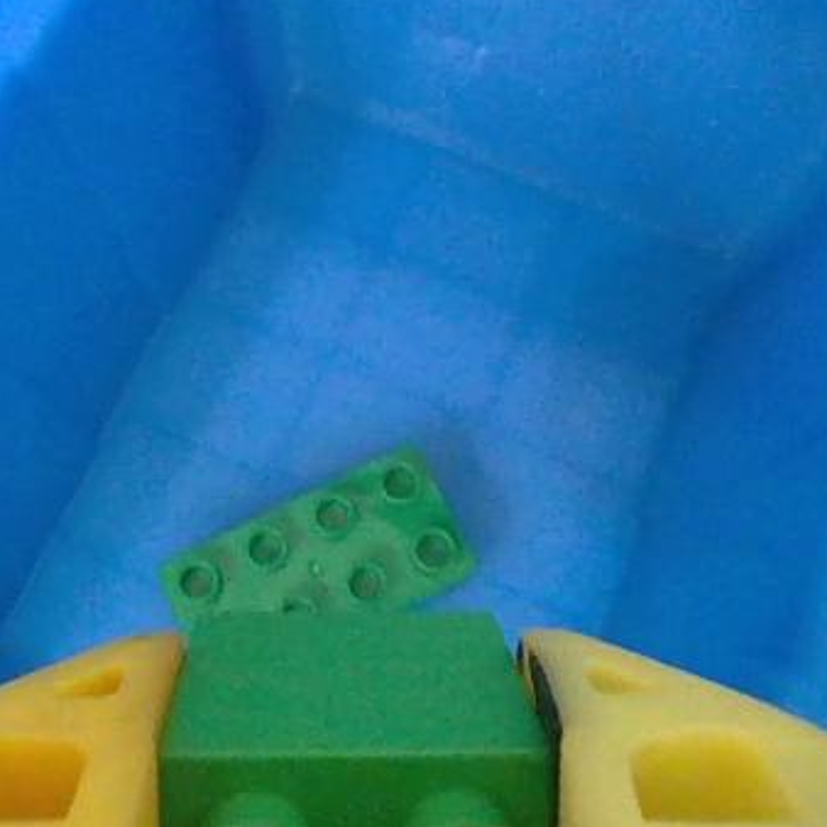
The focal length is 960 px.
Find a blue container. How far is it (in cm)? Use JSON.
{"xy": [529, 128], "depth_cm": 23.6}
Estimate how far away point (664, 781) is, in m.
0.067
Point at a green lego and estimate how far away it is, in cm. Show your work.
Position in the image: (356, 762)
Edges: (160, 760), (554, 760)
Span in pixels = 554 - 160 = 394 px
Actual span ~ 2.9 cm
Distance = focal length * actual span / span in pixels = 960 * 2.9 / 394 = 7.1 cm
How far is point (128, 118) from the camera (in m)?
0.181
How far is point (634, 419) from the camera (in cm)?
23.5
